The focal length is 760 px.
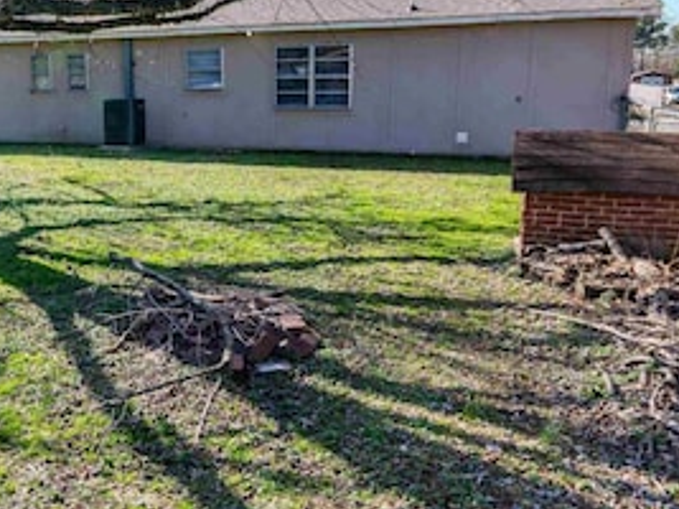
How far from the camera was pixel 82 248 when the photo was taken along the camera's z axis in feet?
21.0

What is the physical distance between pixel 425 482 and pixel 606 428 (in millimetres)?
979

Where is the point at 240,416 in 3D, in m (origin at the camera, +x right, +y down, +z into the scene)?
(-0.48, 0.74, 3.56)

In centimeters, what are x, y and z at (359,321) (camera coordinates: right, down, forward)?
(9, 41, 485)

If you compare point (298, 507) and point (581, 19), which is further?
point (581, 19)

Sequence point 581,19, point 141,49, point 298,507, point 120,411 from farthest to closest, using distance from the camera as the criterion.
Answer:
point 141,49, point 581,19, point 120,411, point 298,507

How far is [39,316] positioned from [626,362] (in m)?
3.37

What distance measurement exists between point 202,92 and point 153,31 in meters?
1.45

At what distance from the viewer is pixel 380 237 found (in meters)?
7.14

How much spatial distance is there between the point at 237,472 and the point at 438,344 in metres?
1.77

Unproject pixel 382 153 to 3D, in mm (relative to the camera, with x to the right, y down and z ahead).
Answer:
(662, -1748, 13252)

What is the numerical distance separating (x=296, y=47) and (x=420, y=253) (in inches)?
306

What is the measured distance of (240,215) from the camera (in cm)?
799

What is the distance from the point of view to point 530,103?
1251cm

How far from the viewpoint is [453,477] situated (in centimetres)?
319

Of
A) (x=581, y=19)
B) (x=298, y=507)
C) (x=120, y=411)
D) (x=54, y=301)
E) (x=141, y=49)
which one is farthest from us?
(x=141, y=49)

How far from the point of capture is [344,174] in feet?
36.6

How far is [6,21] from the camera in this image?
7176 millimetres

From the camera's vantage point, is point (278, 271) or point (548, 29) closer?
point (278, 271)

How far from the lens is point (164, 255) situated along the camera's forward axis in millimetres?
6138

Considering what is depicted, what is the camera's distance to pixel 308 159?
12.8 metres

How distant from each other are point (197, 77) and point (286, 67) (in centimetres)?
179

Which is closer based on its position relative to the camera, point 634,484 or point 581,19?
point 634,484
